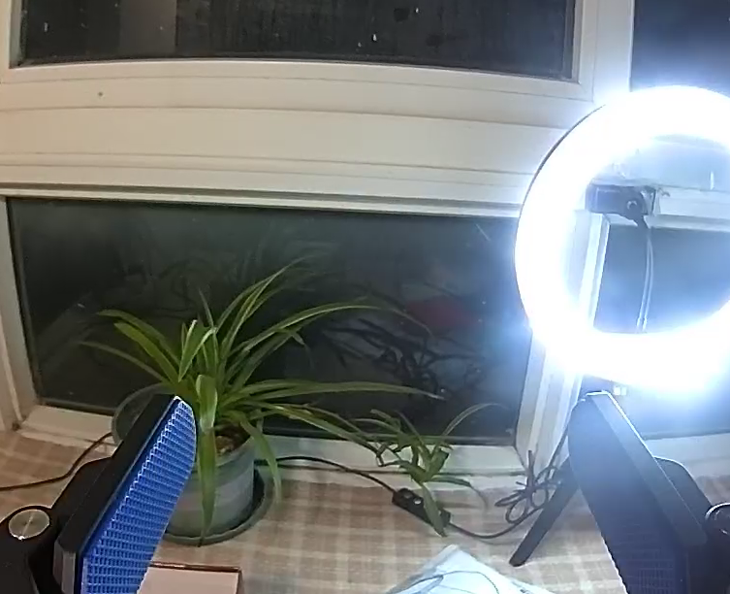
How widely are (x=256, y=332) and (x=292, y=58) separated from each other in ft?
0.932

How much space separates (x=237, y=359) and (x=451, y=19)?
0.390 m

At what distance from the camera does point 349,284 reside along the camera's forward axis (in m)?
0.645

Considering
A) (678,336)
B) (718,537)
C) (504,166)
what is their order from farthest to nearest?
1. (504,166)
2. (678,336)
3. (718,537)

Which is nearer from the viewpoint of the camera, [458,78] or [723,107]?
[723,107]

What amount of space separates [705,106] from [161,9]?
499 mm

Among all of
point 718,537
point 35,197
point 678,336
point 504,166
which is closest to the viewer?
point 718,537

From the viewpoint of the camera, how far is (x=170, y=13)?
1.700ft

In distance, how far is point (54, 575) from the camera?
7.0 cm

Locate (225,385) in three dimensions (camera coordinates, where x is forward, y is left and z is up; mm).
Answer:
(580, 138, -89)

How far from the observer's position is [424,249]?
62.9cm

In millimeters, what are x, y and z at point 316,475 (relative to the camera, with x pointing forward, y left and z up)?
(692, 58, -213)

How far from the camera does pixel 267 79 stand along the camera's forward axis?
524mm

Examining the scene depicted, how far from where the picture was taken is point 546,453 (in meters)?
0.675

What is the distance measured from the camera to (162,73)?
0.523 metres

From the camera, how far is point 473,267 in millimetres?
635

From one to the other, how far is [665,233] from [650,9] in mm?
241

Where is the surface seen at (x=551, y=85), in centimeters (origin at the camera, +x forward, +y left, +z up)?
(52.0, -17.5, 19.6)

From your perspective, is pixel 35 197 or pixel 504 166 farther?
pixel 35 197

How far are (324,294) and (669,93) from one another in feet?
1.330

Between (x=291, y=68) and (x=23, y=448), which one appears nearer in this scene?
(x=291, y=68)

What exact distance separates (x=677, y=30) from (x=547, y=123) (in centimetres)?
19.7

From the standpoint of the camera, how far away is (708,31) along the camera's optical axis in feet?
1.724
